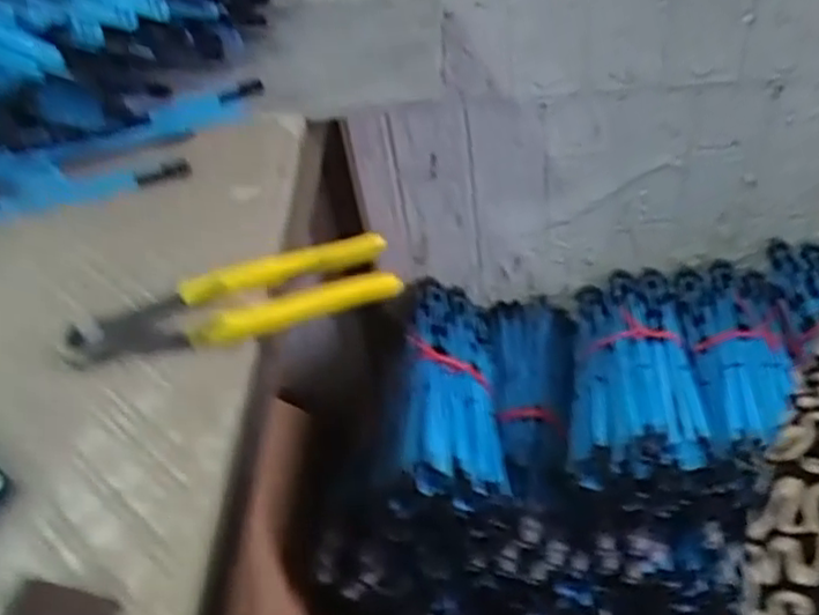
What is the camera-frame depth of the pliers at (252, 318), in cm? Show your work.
Edge pixels: (64, 358), (389, 272)
Real size across the view ≈ 17.5 cm
Size in pixels = √((389 − 64)² + (358 − 272)²) = 336 px
Focal length ≈ 770 px
Depth = focal length × real size ÷ size in pixels = 770 × 17.5 ÷ 336 = 40.1 cm
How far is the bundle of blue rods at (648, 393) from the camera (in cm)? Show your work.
Edge pixels: (645, 272), (644, 478)
Real size across the view ≈ 21.5 cm
Size in pixels = √((645 − 644)² + (478 − 272)²) = 206 px
Depth = focal length × real size ÷ size in pixels = 770 × 21.5 ÷ 206 = 80.4 cm
